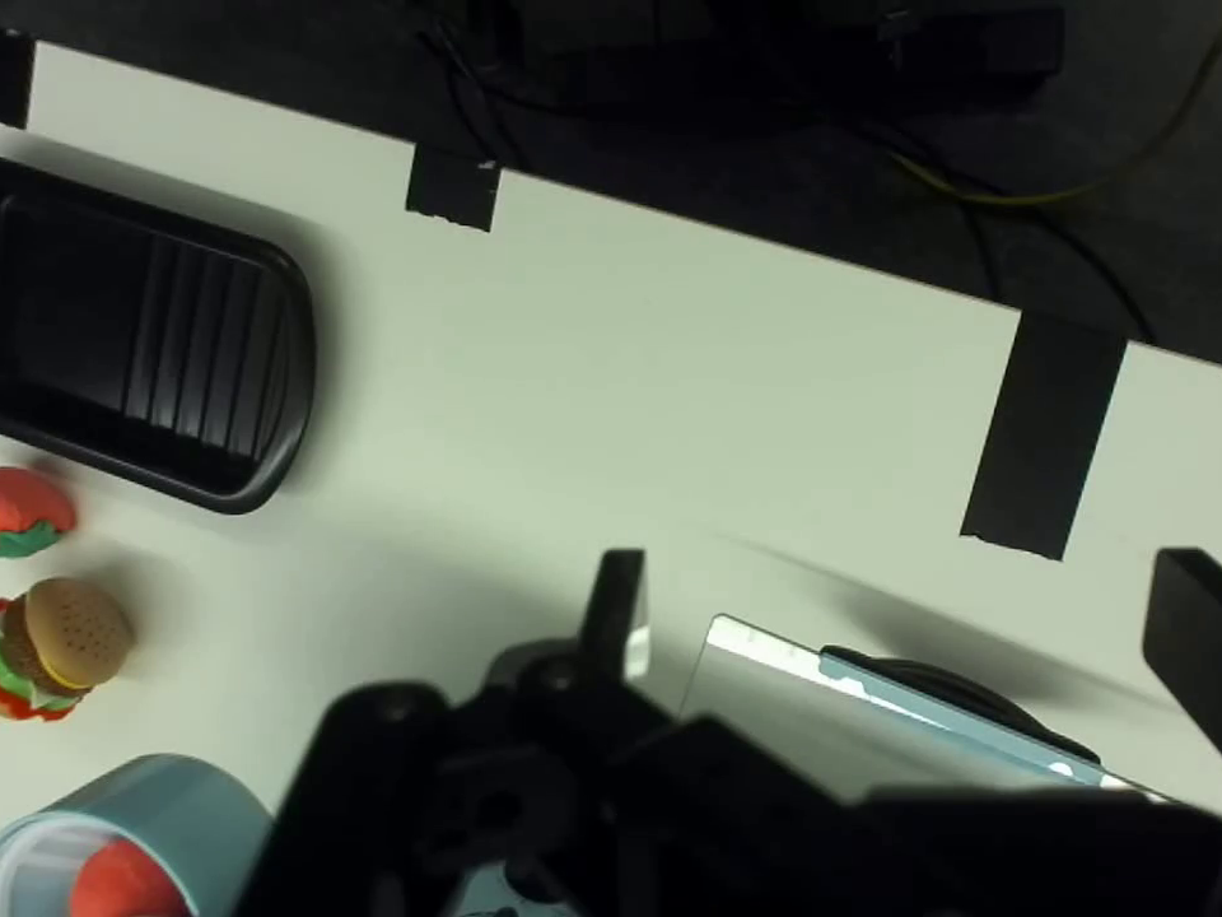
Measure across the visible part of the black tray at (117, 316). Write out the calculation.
Physical size ≈ 15.3 cm
Edge pixels: (70, 458), (154, 208)
Apparent size = sqrt((154 - 70)^2 + (458 - 208)^2) = 264 px
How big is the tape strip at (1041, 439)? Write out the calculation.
Physical size ≈ 11.2 cm
Edge pixels: (1009, 547), (1076, 323)
Apparent size = sqrt((1076 - 1009)^2 + (547 - 323)^2) = 234 px
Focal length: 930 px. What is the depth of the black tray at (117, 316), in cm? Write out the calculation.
Depth = focal length * physical size / apparent size = 930 * 15.3 / 264 = 53.9 cm
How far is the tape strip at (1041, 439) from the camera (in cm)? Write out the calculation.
Depth = focal length * physical size / apparent size = 930 * 11.2 / 234 = 44.5 cm
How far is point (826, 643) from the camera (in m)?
0.491
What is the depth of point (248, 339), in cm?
52.2
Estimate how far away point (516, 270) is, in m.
0.494
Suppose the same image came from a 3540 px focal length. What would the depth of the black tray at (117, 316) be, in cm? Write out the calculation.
Depth = focal length * physical size / apparent size = 3540 * 15.3 / 264 = 205.2 cm
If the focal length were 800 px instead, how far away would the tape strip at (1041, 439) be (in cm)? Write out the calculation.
Depth = focal length * physical size / apparent size = 800 * 11.2 / 234 = 38.3 cm
